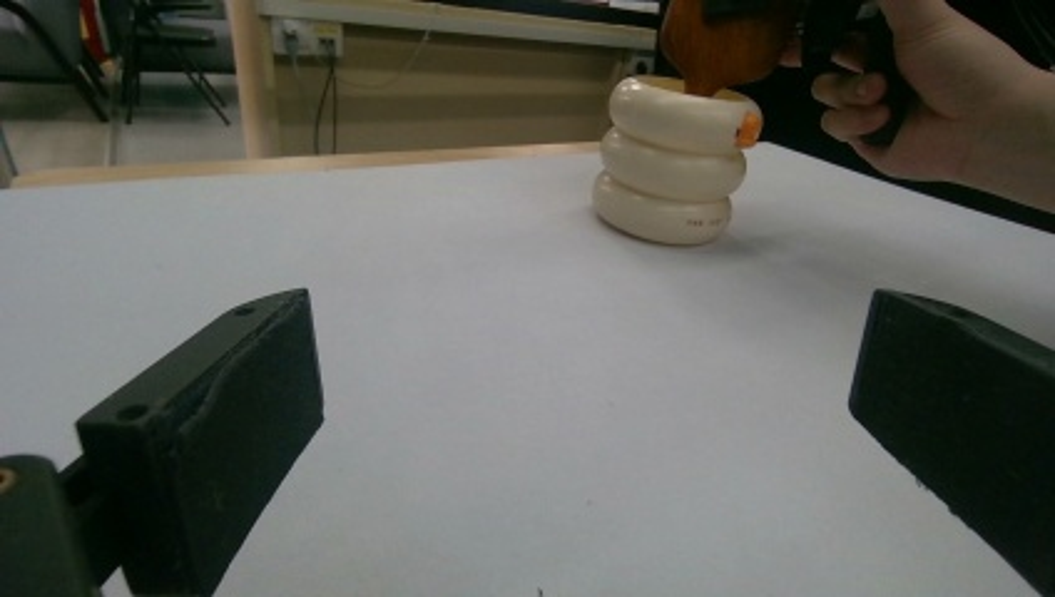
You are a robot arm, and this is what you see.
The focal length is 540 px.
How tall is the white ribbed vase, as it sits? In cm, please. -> 9.7 centimetres
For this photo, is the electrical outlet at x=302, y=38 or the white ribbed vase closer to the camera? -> The white ribbed vase
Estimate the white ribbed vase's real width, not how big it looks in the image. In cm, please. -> 9.7 centimetres
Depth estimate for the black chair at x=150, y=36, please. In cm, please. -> 276.3 centimetres
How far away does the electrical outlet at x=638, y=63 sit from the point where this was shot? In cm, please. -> 192.2 centimetres
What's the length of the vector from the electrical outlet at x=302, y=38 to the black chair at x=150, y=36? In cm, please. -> 205.1 centimetres
